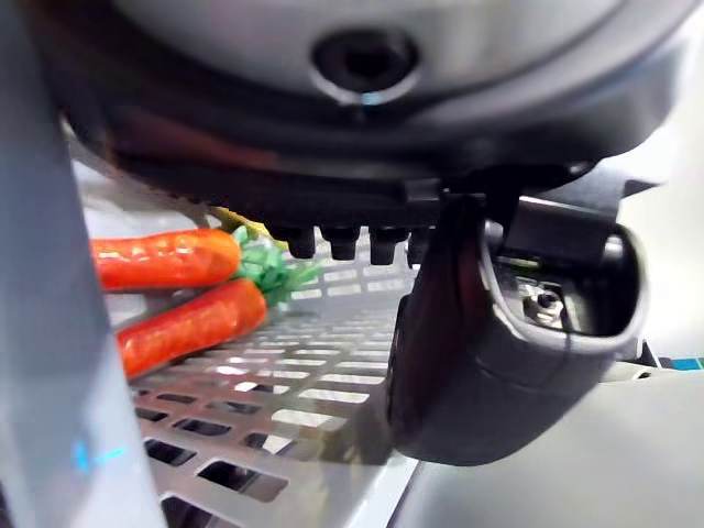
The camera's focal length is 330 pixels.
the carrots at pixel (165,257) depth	7.4 inches
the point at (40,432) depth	1.8 inches
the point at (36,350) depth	1.9 inches
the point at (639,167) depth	2.4 inches
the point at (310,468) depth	3.8 inches
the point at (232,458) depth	4.0 inches
